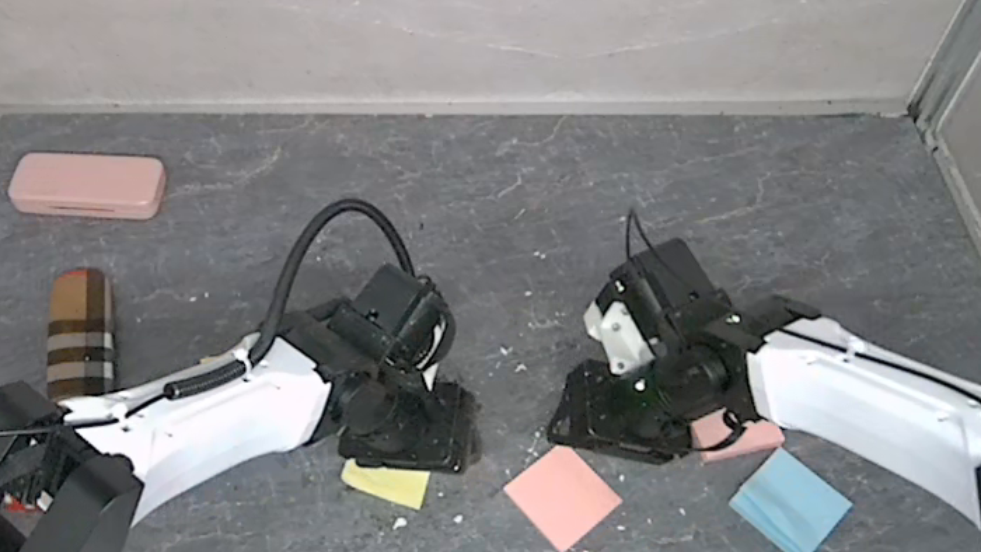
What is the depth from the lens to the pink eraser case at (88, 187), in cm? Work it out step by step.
Opposite edges: (9, 187), (166, 187)
True size ~ 17.5 cm
Size in pixels = 166 - 9 = 157 px
Focal length ~ 1020 px
Distance = focal length * true size / size in pixels = 1020 * 17.5 / 157 = 113.7 cm
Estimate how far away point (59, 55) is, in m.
1.207
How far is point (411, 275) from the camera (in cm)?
73.2
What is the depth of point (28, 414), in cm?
50.1
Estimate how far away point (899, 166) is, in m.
1.195
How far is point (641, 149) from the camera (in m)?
1.205
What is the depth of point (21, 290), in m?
1.071
